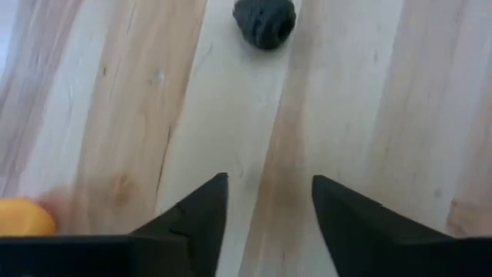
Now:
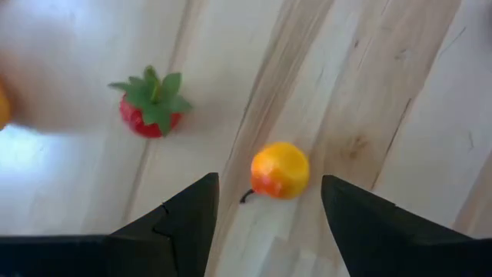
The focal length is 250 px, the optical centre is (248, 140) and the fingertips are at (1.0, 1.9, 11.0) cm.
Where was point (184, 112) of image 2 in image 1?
out of view
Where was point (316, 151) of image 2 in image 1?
[77, 199]
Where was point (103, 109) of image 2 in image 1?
out of view
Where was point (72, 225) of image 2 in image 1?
out of view
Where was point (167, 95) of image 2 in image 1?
out of view
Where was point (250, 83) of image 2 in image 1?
out of view
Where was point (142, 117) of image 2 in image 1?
out of view
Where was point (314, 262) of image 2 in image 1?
out of view
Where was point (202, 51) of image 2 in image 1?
out of view
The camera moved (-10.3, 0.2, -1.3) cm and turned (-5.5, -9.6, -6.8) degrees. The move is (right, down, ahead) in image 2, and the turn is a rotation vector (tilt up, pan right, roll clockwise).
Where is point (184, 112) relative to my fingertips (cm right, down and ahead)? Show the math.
Match in image 1: out of view, so can't triangulate
Depth by eye ≈ 15.6 cm
Right of the camera = (x - centre x) * depth / focal length = (184 - 248) * 15.6 / 250 = -4.0 cm
Down from the camera = (y - centre y) * depth / focal length = (112 - 140) * 15.6 / 250 = -1.7 cm
From the fingertips = (right, down, depth) - fingertips = (-4.0, -1.7, 15.6) - (1.0, 1.9, 11.0) = (-5.0, -3.6, 4.6) cm
Between the fingers? no
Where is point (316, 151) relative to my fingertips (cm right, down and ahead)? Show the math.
Match in image 1: (77, 199)
Lens distortion: small
With the camera's turn undone = (77, 199) rotated by (5.5, 9.6, 6.8) degrees = (131, 154)
Shift in x = 131 - 316 = -185 px
Pixels from centre = 131 - 248 = -117 px
Depth = (focal length * move right - pixels from centre * move ahead) / shift = (250 * (-10.3) - (-117) * (-1.3)) / (-185) = (-2575 - 152.1) / (-185) = -2727.1 / (-185) = 14.7 cm
Right of the camera = (x - centre x) * depth / focal length = (316 - 248) * 14.7 / 250 = 4.0 cm
Down from the camera = (y - centre y) * depth / focal length = (151 - 140) * 14.7 / 250 = 0.6 cm
From the fingertips = (right, down, depth) - fingertips = (4.0, 0.6, 14.7) - (1.0, 1.9, 11.0) = (3.0, -1.3, 3.7) cm
Between the fingers? no
